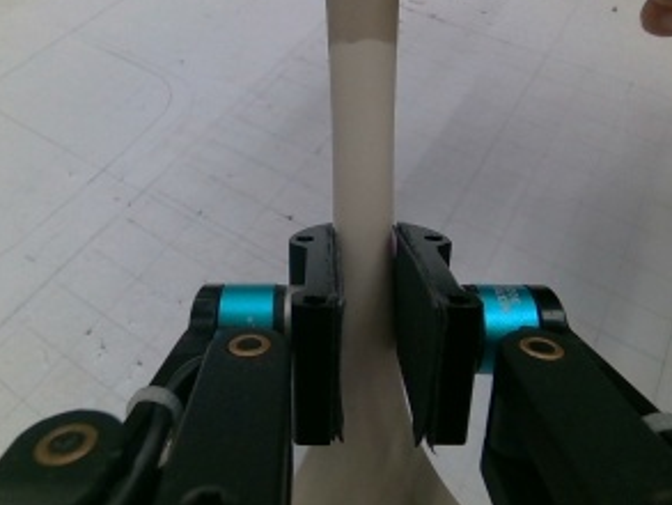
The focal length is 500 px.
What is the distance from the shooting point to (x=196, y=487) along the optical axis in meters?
0.047

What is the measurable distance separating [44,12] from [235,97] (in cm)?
15.3

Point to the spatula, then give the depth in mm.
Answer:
(363,164), 95 mm

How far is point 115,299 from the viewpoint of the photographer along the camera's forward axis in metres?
0.197

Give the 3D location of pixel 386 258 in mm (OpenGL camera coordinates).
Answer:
(10, -1, -96)

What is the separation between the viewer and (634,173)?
0.242 meters

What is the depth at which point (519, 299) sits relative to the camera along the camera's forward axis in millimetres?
80

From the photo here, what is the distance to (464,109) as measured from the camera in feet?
0.865

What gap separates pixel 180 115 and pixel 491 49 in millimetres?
183

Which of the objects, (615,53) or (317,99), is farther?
(615,53)

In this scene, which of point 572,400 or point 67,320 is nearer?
point 572,400

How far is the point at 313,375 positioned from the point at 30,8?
0.346m

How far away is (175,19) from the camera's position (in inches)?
11.87

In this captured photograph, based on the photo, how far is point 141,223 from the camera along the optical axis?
0.217 m

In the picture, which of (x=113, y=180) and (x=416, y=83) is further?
(x=416, y=83)

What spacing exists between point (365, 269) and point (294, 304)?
0.073ft

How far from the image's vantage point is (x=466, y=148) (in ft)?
0.813

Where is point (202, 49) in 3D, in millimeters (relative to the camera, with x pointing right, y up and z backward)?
(-78, 119, -286)
